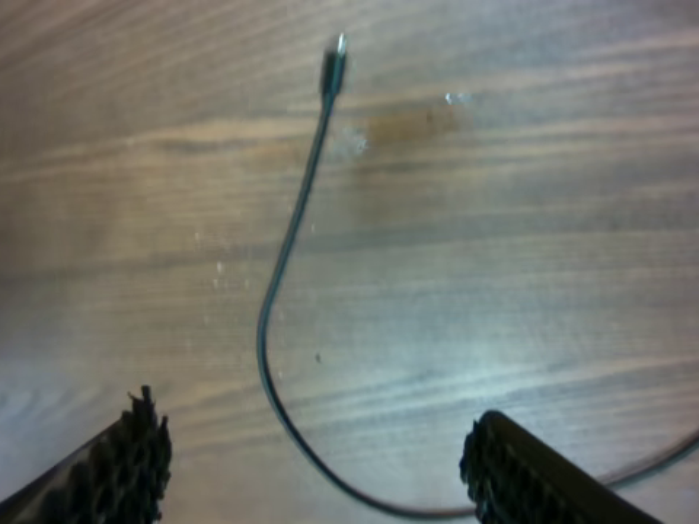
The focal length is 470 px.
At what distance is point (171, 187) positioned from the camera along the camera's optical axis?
27.2 cm

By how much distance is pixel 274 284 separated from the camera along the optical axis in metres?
0.282

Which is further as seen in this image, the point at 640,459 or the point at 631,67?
the point at 640,459

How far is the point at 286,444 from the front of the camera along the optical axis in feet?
1.047

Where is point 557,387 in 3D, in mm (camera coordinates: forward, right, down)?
(276, 119, 73)

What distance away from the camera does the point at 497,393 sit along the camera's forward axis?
28.3cm

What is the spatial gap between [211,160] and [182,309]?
98mm

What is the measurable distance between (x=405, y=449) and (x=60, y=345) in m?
0.248

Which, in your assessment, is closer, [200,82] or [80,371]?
[200,82]

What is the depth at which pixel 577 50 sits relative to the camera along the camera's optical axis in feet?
0.723

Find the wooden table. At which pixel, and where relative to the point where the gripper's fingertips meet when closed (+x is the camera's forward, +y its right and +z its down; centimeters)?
[596,217], offset (14.8, 12.9, -5.7)

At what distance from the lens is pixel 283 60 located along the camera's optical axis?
24.0 cm

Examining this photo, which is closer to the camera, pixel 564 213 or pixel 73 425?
pixel 564 213

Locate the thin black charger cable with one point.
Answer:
(277, 277)

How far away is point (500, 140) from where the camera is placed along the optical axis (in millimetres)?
238

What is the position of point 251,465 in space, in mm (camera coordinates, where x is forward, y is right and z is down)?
(330, -70, 144)

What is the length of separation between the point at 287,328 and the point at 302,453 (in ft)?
0.309

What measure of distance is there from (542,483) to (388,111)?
20.4cm

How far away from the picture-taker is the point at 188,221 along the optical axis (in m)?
0.277
